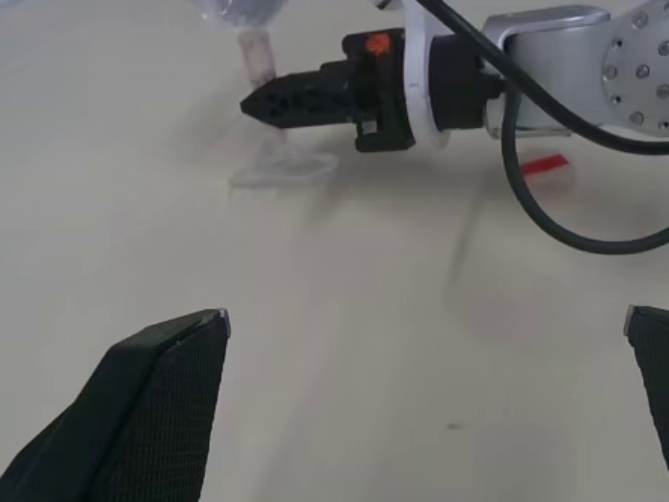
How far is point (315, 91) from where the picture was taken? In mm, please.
That's 326 mm.

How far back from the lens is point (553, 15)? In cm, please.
27 cm, roughly.

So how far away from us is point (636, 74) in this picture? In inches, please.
It's roughly 10 in from the lens.

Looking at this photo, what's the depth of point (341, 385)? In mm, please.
The camera is 259 mm from point (341, 385).

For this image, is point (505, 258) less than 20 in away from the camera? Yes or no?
Yes

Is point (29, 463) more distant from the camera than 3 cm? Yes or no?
Yes

